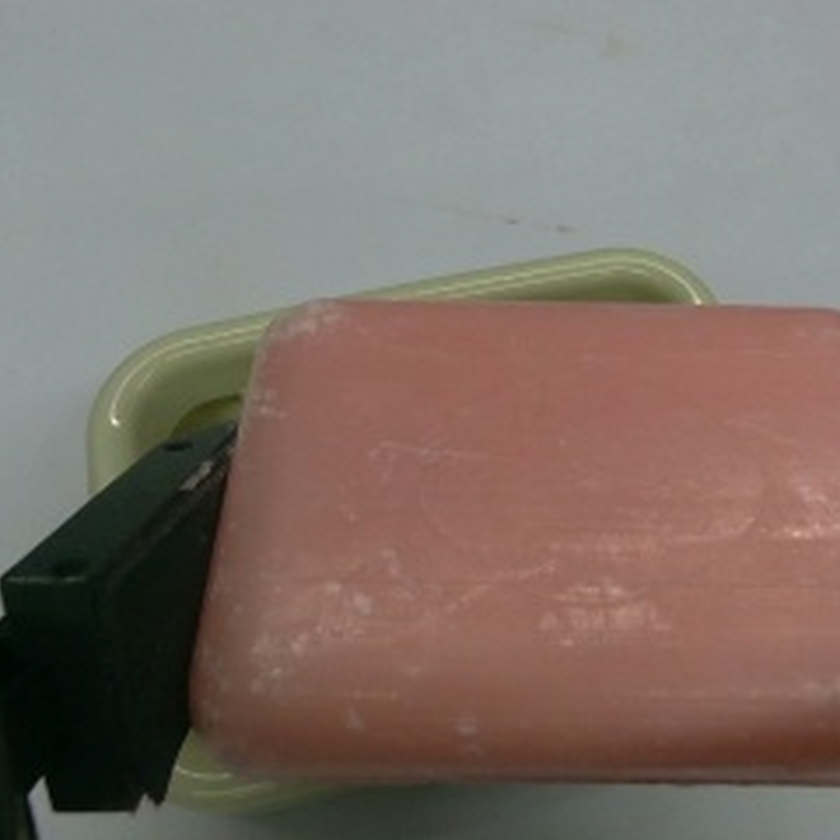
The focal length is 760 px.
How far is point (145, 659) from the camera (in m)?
0.066
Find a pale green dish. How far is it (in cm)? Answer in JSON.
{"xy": [173, 393], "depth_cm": 14.3}
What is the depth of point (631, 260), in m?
0.154
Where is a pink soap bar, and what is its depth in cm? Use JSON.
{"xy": [586, 568], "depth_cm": 6.9}
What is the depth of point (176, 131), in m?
0.206
